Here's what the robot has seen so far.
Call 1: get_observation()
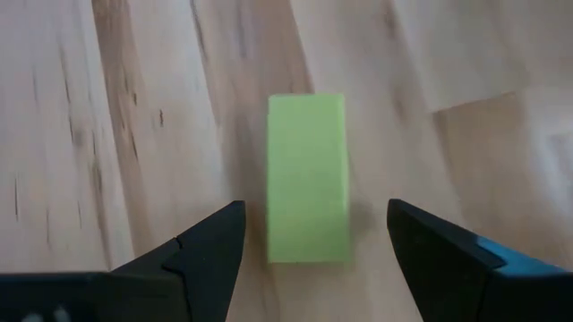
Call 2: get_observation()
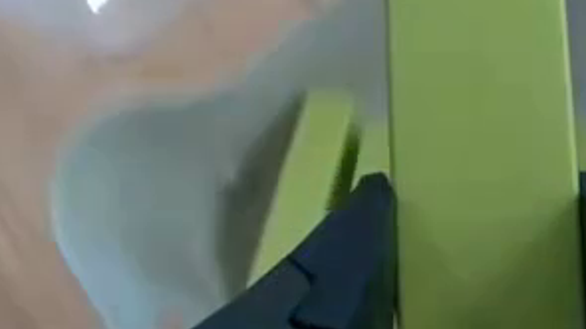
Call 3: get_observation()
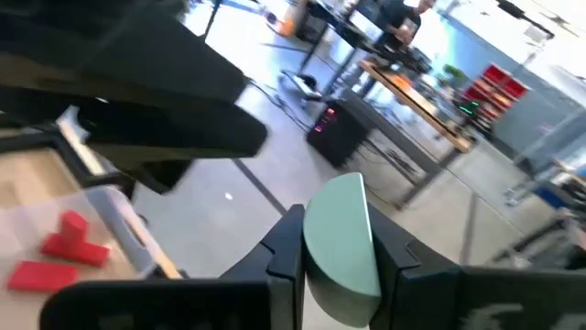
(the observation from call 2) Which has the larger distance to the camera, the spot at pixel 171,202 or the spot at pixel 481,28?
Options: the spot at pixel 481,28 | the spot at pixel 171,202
the spot at pixel 171,202
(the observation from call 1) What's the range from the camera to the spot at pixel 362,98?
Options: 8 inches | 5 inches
5 inches
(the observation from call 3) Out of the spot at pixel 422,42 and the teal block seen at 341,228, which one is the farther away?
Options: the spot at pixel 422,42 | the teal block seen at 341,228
the spot at pixel 422,42
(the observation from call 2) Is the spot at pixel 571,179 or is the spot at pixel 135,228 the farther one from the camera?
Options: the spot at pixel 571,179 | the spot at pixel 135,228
the spot at pixel 135,228
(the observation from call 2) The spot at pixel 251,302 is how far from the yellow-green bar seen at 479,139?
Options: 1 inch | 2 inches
2 inches
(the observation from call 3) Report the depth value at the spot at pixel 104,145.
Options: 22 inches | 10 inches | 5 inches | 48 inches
5 inches
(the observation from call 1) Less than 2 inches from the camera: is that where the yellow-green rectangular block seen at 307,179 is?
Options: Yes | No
No
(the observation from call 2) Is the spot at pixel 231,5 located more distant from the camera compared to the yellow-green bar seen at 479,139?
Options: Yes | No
Yes
